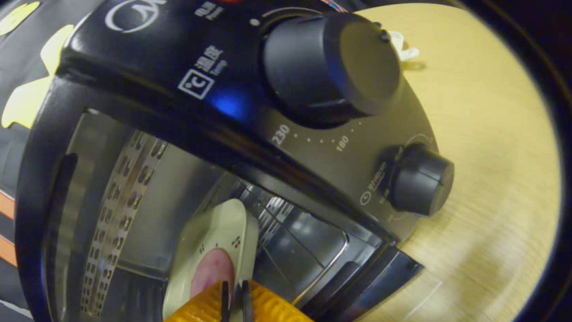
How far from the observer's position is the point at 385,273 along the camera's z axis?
11.1 cm

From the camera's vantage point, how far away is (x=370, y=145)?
0.08m

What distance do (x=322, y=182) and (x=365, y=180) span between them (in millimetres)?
21

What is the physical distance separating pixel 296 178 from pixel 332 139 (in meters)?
0.02

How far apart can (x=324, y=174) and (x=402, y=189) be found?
4.3 cm

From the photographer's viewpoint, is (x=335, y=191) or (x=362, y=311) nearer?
(x=335, y=191)

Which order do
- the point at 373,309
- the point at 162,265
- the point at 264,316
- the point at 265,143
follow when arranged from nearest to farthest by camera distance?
the point at 265,143 → the point at 264,316 → the point at 373,309 → the point at 162,265

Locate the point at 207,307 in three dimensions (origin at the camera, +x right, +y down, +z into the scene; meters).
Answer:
(-0.034, 0.080, 0.079)

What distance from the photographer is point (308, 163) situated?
66 millimetres

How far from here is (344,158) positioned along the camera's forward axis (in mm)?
72

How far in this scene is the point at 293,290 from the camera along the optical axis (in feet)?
0.45

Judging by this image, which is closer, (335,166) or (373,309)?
(335,166)

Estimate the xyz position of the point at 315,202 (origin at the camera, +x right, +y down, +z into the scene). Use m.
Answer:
(0.011, 0.016, 0.077)

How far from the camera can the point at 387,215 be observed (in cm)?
9.7

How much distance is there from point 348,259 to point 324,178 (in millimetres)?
88

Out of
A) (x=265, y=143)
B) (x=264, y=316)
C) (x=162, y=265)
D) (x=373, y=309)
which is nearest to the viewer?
(x=265, y=143)

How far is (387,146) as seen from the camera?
0.08m

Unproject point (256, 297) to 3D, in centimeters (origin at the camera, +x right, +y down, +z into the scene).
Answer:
(-1.2, 8.5, 10.0)

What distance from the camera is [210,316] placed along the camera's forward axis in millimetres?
72

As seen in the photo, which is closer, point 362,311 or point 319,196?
point 319,196

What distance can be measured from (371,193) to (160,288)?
34.1 cm

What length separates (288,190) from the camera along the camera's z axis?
71 mm

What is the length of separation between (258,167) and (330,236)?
0.357ft
